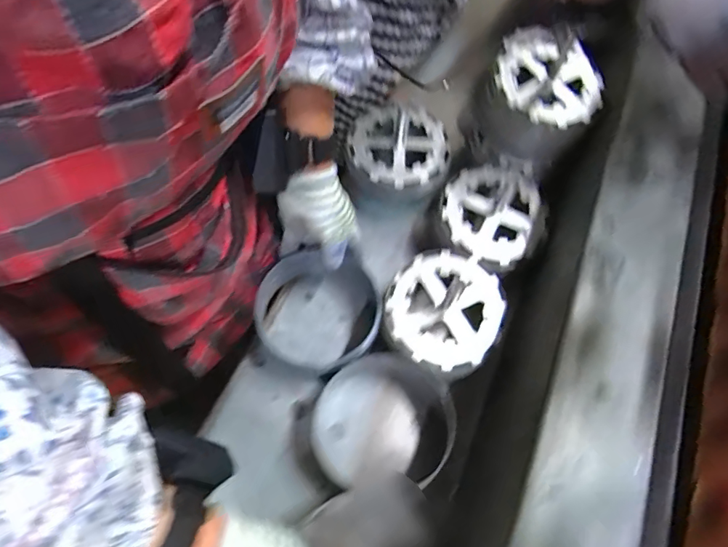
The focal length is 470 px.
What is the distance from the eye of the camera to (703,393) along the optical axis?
351 millimetres

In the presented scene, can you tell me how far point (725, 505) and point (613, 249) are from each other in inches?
8.19

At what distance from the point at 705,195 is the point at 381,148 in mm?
350

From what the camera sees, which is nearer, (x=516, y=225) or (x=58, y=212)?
(x=58, y=212)

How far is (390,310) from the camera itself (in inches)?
19.81

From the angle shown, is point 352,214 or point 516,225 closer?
point 352,214

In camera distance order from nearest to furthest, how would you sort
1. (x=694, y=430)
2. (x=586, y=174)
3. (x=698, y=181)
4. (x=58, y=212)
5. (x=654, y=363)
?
1. (x=58, y=212)
2. (x=694, y=430)
3. (x=654, y=363)
4. (x=698, y=181)
5. (x=586, y=174)

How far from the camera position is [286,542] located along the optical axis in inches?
13.10

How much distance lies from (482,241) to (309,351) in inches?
9.36

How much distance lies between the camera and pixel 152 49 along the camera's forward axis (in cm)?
17.6

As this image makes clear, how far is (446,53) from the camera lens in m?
0.787

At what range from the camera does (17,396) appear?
0.765ft

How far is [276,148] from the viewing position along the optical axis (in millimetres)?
402

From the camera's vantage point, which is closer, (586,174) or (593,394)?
(593,394)

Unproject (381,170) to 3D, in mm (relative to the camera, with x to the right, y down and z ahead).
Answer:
(22, -127, 581)

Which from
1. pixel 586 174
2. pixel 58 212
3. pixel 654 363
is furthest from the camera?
pixel 586 174

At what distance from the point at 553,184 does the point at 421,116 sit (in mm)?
192

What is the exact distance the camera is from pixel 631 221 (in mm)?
433

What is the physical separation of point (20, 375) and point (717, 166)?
1.927 ft

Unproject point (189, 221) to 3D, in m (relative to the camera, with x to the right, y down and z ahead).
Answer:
(-0.133, -0.040, 0.360)

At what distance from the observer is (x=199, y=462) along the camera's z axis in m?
0.337

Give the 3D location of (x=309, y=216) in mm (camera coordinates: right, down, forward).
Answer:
(-53, -55, 459)

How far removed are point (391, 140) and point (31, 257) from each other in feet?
1.507
